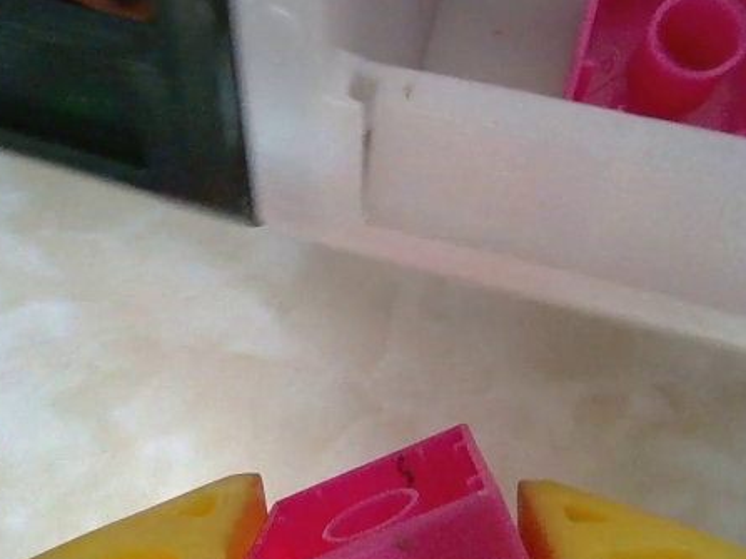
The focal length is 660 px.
Looking at this wrist-camera photo, should the end effector go up or down to be pointed right at the white tray at (x=626, y=197)? Format: JSON
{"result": "up"}
Are my finger tips less than 0.041 metres off from the black tray at (x=42, y=47)? Format: JSON
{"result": false}
Please say if the white tray at (x=626, y=197) is on the left or right of the tool. Format: JSON
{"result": "right"}
